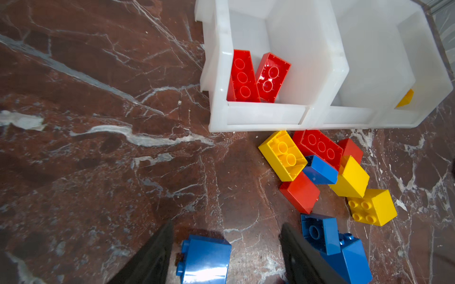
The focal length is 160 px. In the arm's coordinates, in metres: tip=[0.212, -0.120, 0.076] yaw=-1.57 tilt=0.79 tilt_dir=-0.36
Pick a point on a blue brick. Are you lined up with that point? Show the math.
Blue brick: pixel (205, 260)
Where the gripper would land if lowered vertically: (201, 214)
Offset right in the picture ≈ 0.002 m
Offset up in the picture ≈ -0.033 m
Picture right, in the arm's axes = (cos(yaw), sin(yaw)) = (cos(-1.57), sin(-1.57)) = (0.001, -1.000)
Picture up, in the arm's axes = (-sin(yaw), cos(yaw)) = (1.000, 0.001)
Move = offset right × picture right + offset up × picture up = 0.002 × (0.001, -1.000) + (-0.033) × (1.000, 0.001) = (-0.033, -0.002) m
Target = tip + move = (0.212, -0.120) + (-0.033, -0.002) = (0.179, -0.122) m
Distance to move = √((-0.033)² + (-0.002)²) = 0.033 m
Lined up (within 0.02 m)? 0.033 ≥ 0.02, so no
